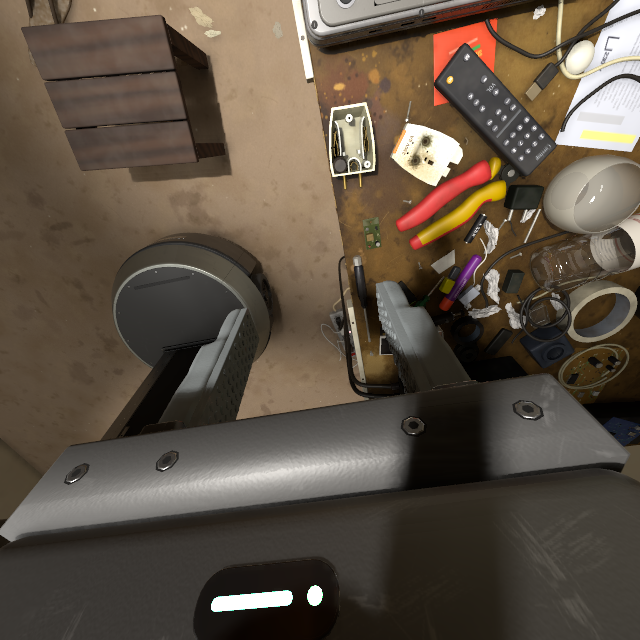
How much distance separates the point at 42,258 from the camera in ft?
3.826

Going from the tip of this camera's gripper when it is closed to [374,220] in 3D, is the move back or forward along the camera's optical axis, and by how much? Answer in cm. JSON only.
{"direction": "forward", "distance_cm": 24.2}

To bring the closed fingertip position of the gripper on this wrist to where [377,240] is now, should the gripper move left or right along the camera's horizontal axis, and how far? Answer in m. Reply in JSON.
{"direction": "right", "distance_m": 0.081}

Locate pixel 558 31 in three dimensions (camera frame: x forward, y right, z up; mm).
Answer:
(299, 237, 287)

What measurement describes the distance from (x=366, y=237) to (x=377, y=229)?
17mm

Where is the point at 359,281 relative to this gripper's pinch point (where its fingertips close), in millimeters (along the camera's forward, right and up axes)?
(273, 59, 51)

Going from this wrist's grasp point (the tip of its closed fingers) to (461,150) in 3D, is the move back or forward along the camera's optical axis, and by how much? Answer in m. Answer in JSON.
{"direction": "forward", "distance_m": 0.194}

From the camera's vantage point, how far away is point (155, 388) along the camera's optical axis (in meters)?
0.884

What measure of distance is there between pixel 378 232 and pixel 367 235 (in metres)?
0.017

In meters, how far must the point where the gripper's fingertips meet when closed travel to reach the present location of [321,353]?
1.262

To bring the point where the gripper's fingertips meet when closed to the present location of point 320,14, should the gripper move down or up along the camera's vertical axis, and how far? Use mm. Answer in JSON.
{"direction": "up", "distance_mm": 265}

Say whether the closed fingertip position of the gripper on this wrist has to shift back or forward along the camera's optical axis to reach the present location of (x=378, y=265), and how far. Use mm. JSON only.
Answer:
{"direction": "forward", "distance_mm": 275}

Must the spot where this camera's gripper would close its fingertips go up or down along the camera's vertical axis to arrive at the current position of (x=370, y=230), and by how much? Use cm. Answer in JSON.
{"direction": "up", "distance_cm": 11.6}

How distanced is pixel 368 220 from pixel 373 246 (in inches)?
1.42

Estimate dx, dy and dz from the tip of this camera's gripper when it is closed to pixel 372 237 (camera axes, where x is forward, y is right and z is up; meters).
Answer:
(0.246, 0.072, 0.106)

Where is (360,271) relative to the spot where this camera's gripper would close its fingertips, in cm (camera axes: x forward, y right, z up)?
(26.6, 5.9, 6.4)

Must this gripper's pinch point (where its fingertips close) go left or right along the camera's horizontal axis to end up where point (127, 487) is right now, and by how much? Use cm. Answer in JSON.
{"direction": "left", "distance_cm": 3.5}

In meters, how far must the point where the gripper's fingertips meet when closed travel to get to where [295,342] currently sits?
1.229

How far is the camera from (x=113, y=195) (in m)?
1.051

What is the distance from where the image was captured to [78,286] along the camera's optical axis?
4.026ft
